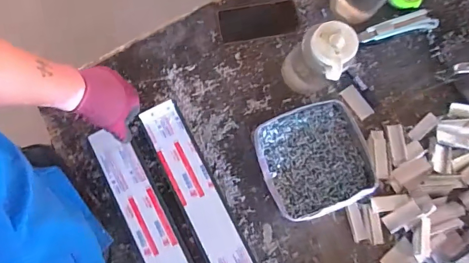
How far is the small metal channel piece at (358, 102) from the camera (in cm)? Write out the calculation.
Edges: (345, 88), (368, 117)
Actual size across the line of sight ≈ 7.3 cm
Size in pixels = sqrt((368 - 345)^2 + (117 - 88)^2) = 37 px
Focal length ≈ 390 px
Distance from the camera = focal length * actual size / size in pixels = 390 * 7.3 / 37 = 76.9 cm
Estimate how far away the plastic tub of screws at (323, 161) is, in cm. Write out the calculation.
Edges: (294, 109), (335, 211)
Actual size across the line of sight ≈ 20.4 cm
Size in pixels = sqrt((335 - 294)^2 + (211 - 109)^2) = 110 px
Distance from the camera = focal length * actual size / size in pixels = 390 * 20.4 / 110 = 72.3 cm
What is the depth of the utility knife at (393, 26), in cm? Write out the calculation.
Edges: (358, 36), (438, 20)
Actual size across the line of sight ≈ 16.9 cm
Size in pixels = sqrt((438 - 358)^2 + (36 - 20)^2) = 82 px
Distance from the camera = focal length * actual size / size in pixels = 390 * 16.9 / 82 = 80.4 cm
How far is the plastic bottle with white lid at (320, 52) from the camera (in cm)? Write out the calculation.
Edges: (347, 24), (293, 91)
Actual size across the line of sight ≈ 15.0 cm
Size in pixels = sqrt((347 - 293)^2 + (91 - 24)^2) = 86 px
Distance from the camera = focal length * actual size / size in pixels = 390 * 15.0 / 86 = 68.0 cm
